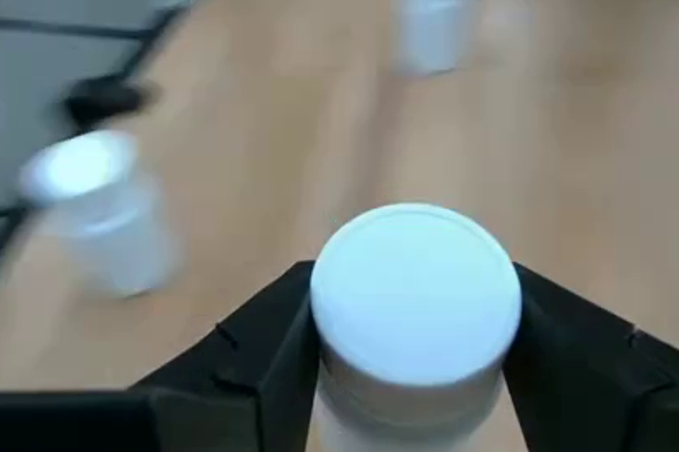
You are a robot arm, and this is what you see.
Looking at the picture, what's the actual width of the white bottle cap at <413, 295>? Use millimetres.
About 33 mm.
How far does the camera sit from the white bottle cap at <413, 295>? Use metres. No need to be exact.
About 0.09 m.
